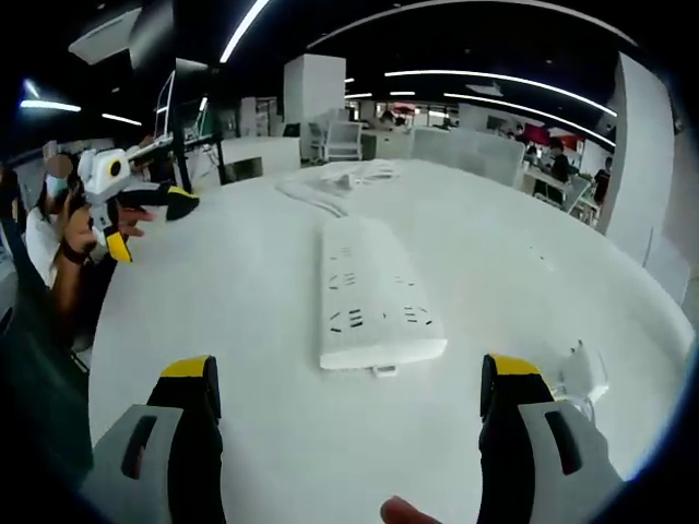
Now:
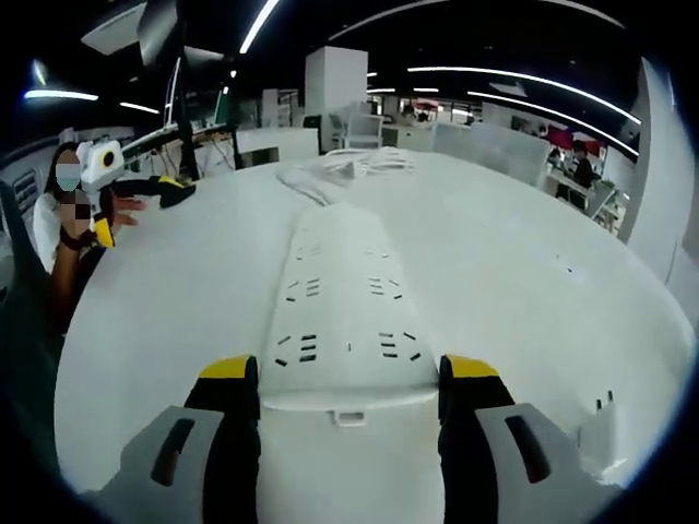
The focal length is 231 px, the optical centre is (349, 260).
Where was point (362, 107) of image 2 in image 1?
[340, 114]
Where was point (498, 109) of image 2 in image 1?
[474, 110]
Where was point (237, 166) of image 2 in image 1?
[221, 178]
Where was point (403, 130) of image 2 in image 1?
[381, 135]
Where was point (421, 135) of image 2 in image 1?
[399, 140]
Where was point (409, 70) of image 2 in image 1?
[386, 75]
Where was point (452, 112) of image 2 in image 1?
[429, 115]
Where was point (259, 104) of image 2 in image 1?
[237, 113]
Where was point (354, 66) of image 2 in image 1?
[332, 72]
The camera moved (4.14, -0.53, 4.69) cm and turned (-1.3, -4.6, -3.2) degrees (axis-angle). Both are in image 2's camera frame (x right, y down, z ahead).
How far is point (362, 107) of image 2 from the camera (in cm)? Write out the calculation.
In image 1: (340, 114)
Lens distortion: too large to triangulate
Estimated depth ≈ 323.3 cm
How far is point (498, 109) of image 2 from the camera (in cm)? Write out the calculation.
In image 1: (474, 110)
Lens distortion: too large to triangulate
Estimated depth ≈ 341.4 cm
